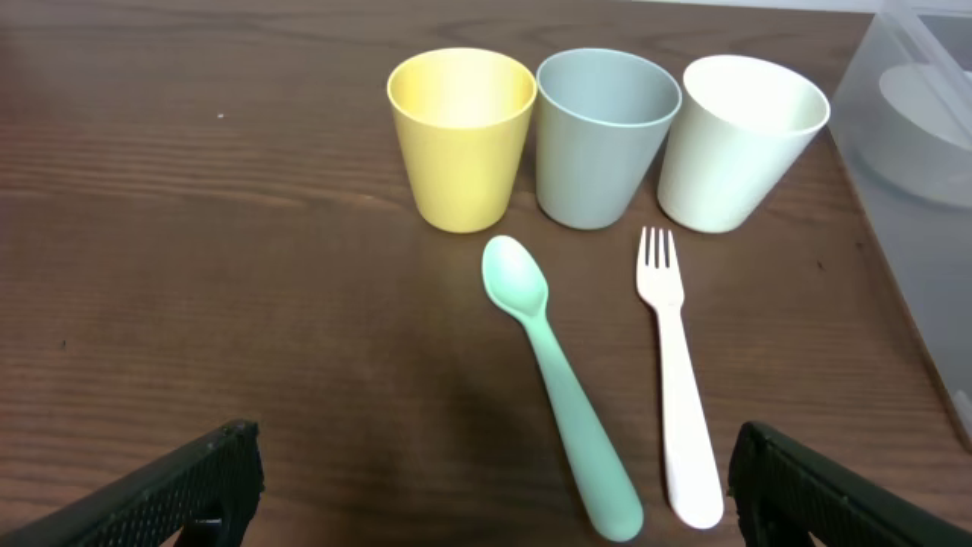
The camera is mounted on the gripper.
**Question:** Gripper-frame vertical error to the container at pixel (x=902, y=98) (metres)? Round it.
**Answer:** up by 0.04

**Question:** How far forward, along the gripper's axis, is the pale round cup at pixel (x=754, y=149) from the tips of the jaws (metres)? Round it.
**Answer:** 0.18

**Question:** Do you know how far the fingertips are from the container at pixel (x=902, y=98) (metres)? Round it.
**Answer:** 0.33

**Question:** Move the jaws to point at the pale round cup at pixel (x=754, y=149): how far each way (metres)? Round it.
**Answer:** right by 0.13, up by 0.02

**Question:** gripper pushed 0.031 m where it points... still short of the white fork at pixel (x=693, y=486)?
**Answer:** yep

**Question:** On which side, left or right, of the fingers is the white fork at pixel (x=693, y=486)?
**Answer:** right

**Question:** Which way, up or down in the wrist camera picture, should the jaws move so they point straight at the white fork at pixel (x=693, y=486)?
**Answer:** down

